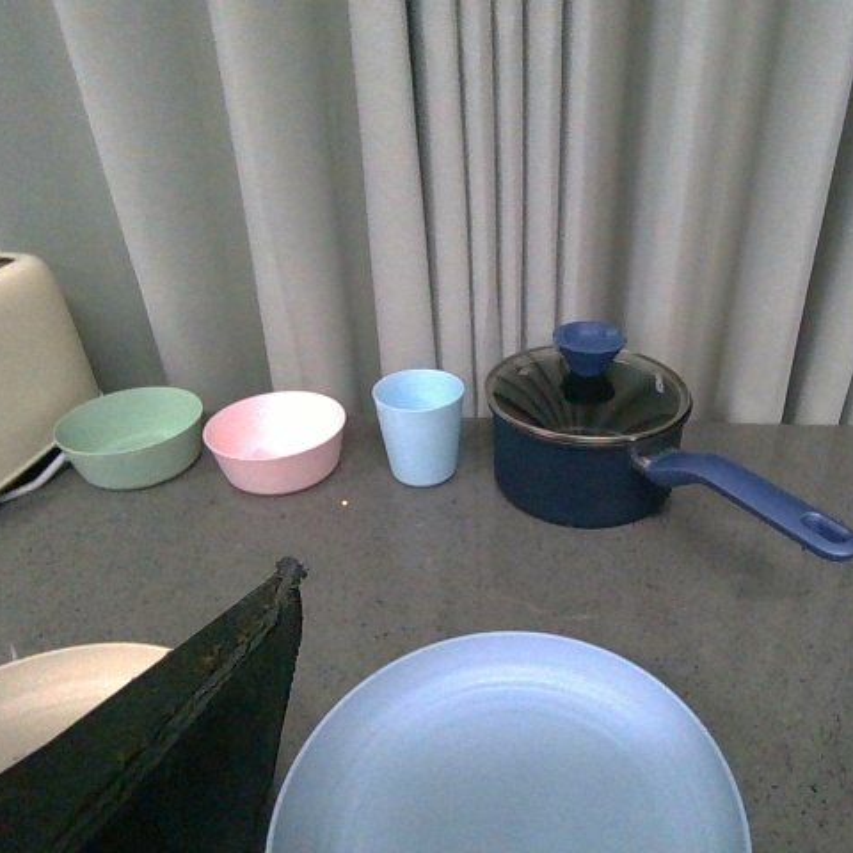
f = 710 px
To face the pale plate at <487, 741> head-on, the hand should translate three centimetres left and twenty-eight centimetres down.
